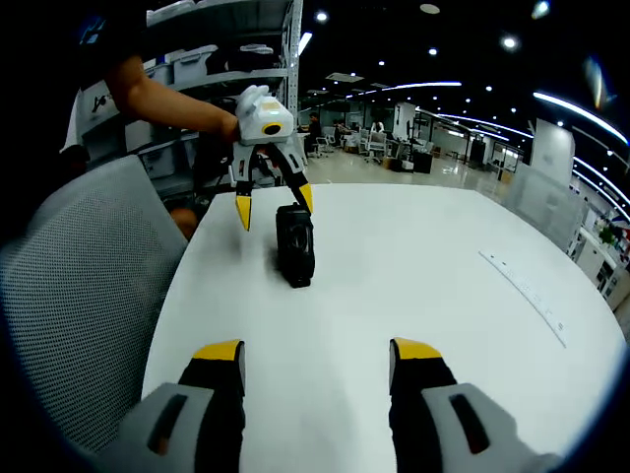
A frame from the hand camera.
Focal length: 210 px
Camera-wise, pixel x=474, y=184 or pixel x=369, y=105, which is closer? Should be pixel x=474, y=184.
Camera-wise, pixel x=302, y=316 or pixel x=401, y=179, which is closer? Should be pixel x=302, y=316.
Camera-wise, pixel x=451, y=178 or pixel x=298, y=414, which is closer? Should be pixel x=298, y=414.
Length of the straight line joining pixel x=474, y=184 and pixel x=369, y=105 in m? Around 3.75 meters, point to point.
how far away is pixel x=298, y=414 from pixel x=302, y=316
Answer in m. About 0.11 meters, straight-line.
